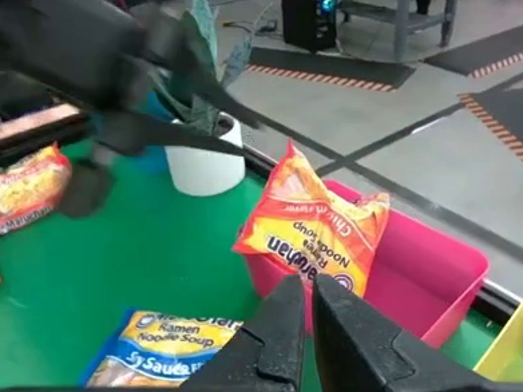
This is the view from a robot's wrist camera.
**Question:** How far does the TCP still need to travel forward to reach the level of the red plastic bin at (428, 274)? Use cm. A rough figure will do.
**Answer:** 24 centimetres forward.

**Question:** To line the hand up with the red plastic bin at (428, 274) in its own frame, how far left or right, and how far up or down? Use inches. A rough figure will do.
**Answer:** It's 5 inches right and 5 inches down.

